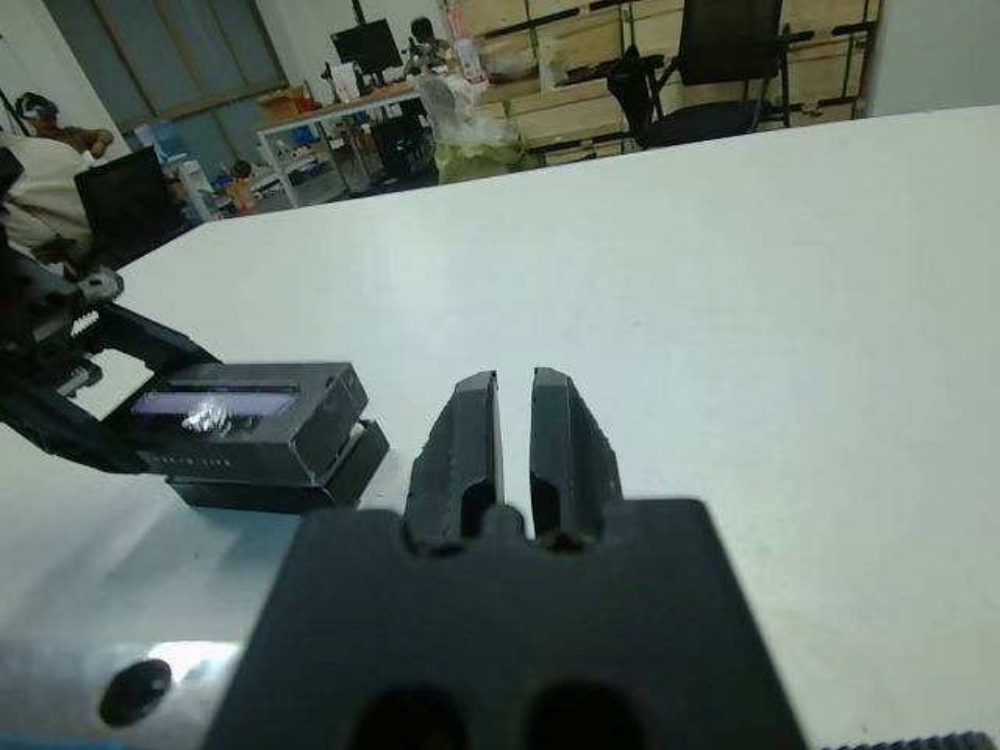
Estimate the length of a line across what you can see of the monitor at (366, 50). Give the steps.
True size ≈ 42.2 cm
Opposite edges: (341, 58), (395, 41)
Size in the image = √((395 - 341)² + (58 - 41)²) = 57 px
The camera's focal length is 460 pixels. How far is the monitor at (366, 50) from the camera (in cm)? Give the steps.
Distance = focal length · true size / size in the image = 460 · 42.2 / 57 = 340.6 cm
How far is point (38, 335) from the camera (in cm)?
19.9
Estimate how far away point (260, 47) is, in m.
4.115
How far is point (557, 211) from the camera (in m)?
0.498
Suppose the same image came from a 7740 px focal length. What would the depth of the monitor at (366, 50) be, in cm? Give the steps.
Distance = focal length · true size / size in the image = 7740 · 42.2 / 57 = 5730.3 cm
